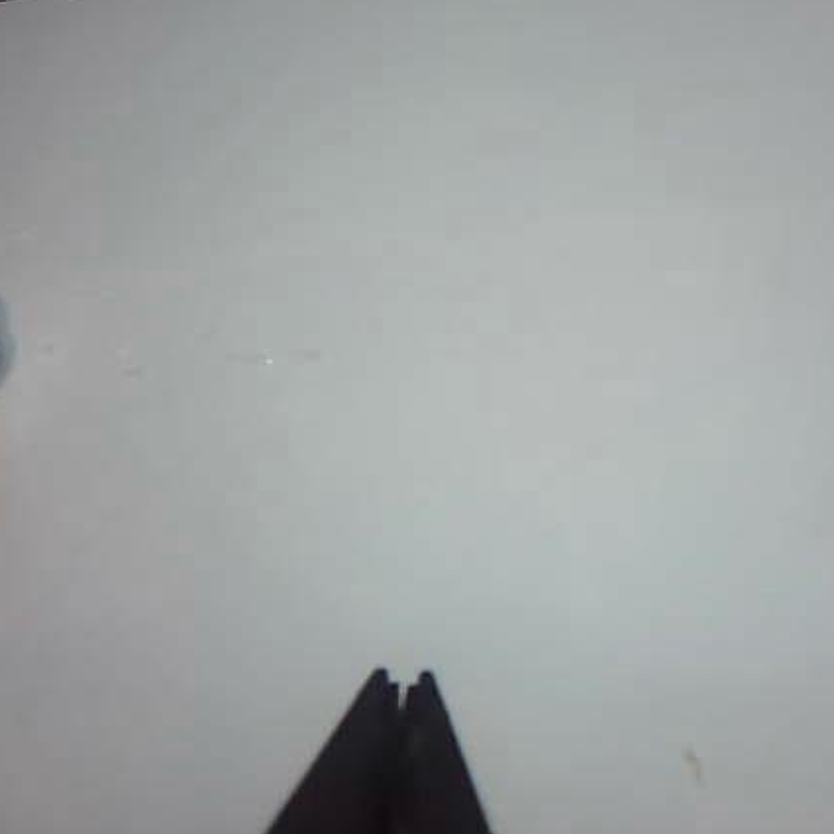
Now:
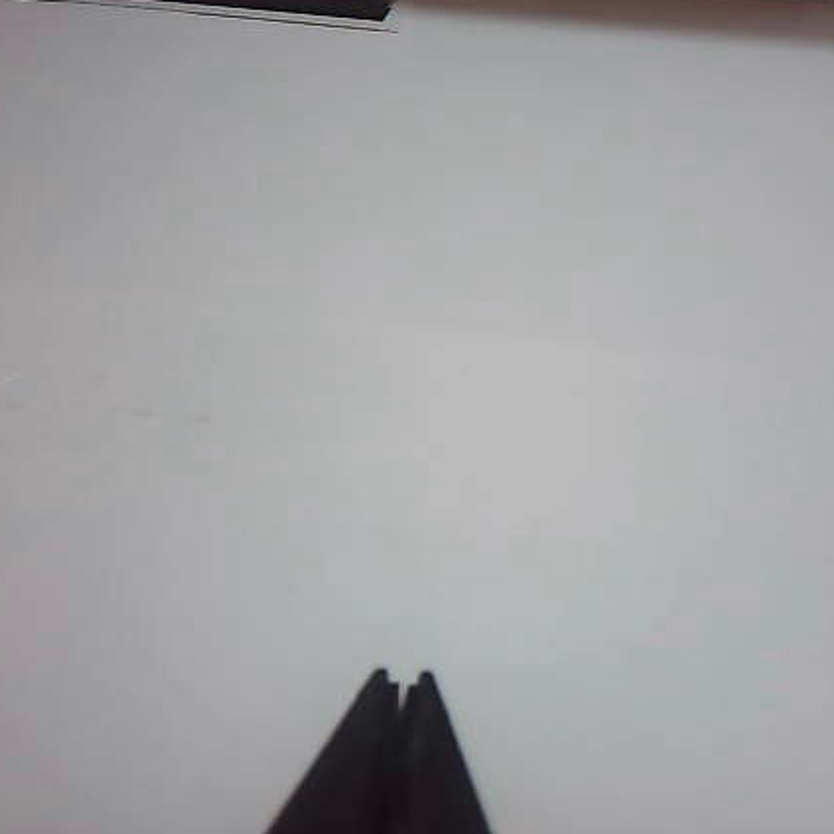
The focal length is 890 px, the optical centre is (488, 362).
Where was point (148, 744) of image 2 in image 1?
[300, 675]
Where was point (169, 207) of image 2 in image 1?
[247, 153]
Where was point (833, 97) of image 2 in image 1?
out of view
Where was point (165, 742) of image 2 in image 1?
[317, 671]
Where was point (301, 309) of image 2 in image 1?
[388, 226]
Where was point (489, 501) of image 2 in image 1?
[610, 384]
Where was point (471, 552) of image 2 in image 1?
[598, 439]
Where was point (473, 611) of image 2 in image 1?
[608, 499]
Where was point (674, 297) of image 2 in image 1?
[787, 129]
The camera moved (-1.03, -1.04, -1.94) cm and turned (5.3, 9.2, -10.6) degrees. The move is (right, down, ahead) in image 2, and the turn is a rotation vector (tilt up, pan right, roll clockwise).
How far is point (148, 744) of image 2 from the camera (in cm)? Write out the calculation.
Same point in image 1: (300, 675)
Lens distortion: small
Without the rotation = (300, 675) rotated by (-5.3, -9.2, 10.6) degrees = (65, 733)
Disparity in x = 65 − 148 = -83 px
Pixels from centre = 65 − 488 = -423 px
Depth = (focal length × move right − pixels from centre × move ahead) / disparity = (890 × (-1.03) − (-423) × (-1.94)) / (-83) = (-916.7 − 820.62) / (-83) = -1737.32 / (-83) = 20.9 cm
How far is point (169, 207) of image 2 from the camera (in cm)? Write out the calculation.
Same point in image 1: (247, 153)
Lens distortion: small
Without the rotation = (247, 153) rotated by (-5.3, -9.2, 10.6) degrees = (130, 174)
Disparity in x = 130 − 169 = -39 px
Pixels from centre = 130 − 488 = -358 px
Depth = (focal length × move right − pixels from centre × move ahead) / disparity = (890 × (-1.03) − (-358) × (-1.94)) / (-39) = (-916.7 − 694.52) / (-39) = -1611.22 / (-39) = 41.3 cm
